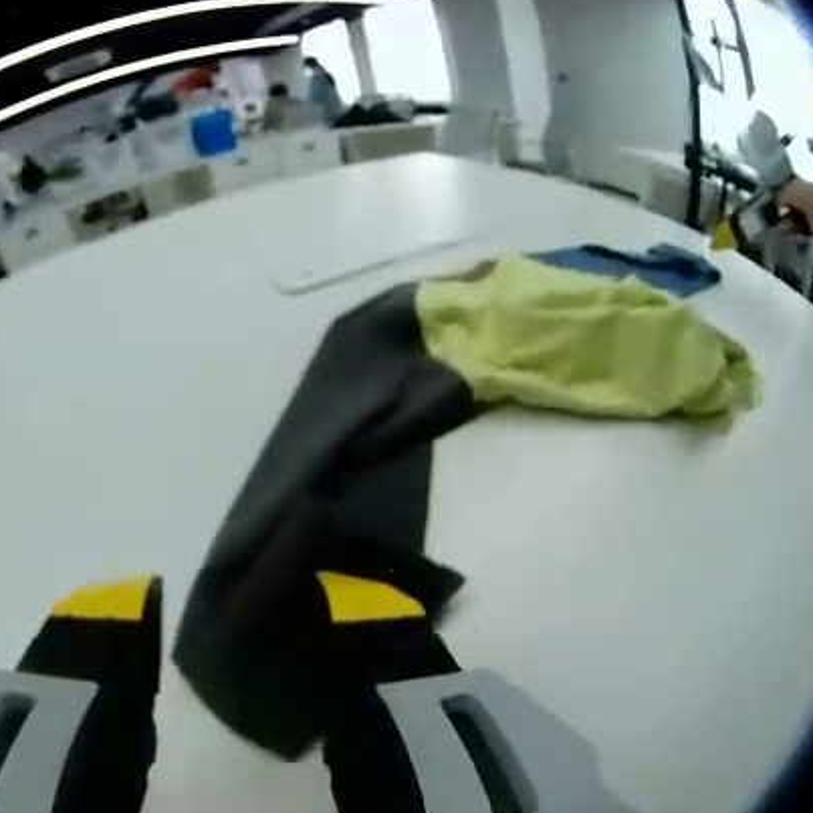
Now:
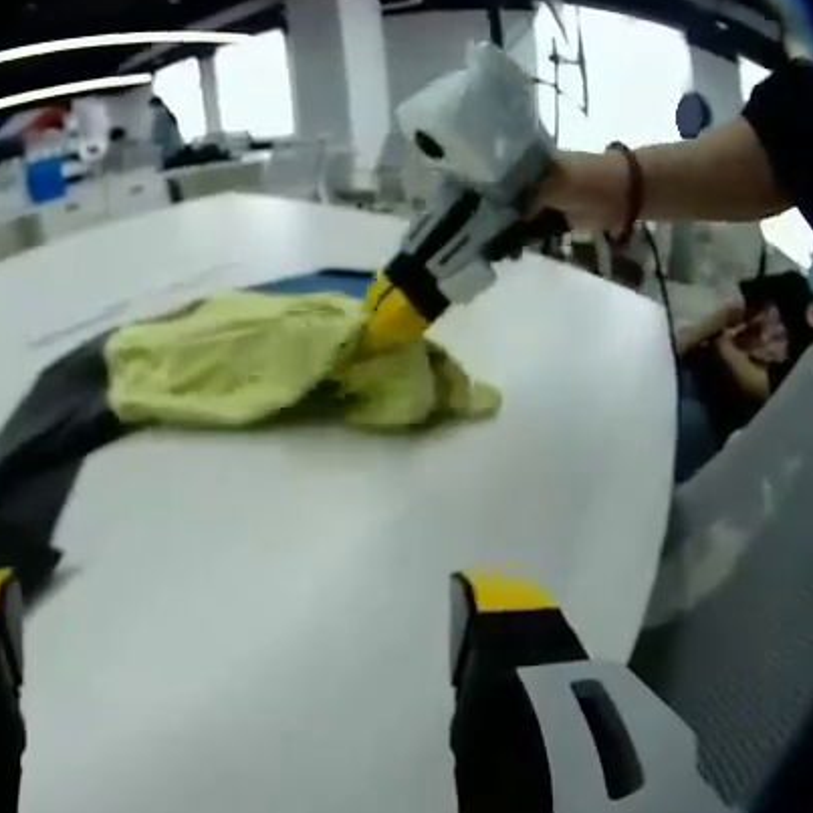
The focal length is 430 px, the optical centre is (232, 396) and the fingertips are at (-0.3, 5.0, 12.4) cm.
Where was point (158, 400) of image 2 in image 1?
[513, 377]
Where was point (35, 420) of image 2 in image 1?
[353, 391]
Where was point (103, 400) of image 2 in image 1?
[449, 371]
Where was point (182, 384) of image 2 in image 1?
[525, 360]
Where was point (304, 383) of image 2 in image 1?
[678, 379]
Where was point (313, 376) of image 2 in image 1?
[682, 372]
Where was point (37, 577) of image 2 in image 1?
[436, 605]
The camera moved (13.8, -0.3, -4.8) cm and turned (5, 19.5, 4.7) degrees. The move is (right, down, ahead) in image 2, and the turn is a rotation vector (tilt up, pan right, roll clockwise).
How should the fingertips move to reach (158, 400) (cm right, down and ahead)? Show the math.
In image 1: (513, 377)
Lens distortion: too large to triangulate
Estimated depth ≈ 30.3 cm
Right of the camera = (x - centre x) * depth / focal length = (158 - 232) * 30.3 / 430 = -5.2 cm
Down from the camera = (y - centre y) * depth / focal length = (400 - 396) * 30.3 / 430 = 0.3 cm
Offset = (right, down, depth) - fingertips = (-5.2, 0.3, 30.3) - (-0.3, 5.0, 12.4) = (-4.9, -4.7, 17.9) cm
Between the fingers? no
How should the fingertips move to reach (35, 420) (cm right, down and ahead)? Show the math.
In image 1: (353, 391)
Lens distortion: too large to triangulate
Estimated depth ≈ 31.6 cm
Right of the camera ≈ -15.7 cm
Down from the camera ≈ 1.9 cm
Offset = (right, down, depth) - fingertips = (-15.7, 1.9, 31.6) - (-0.3, 5.0, 12.4) = (-15.4, -3.1, 19.2) cm
Between the fingers? no
